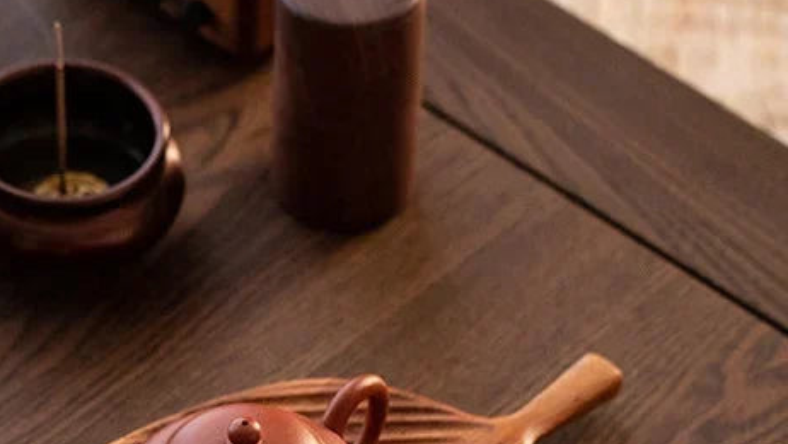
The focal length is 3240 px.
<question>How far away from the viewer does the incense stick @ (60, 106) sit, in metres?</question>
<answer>1.264 metres</answer>
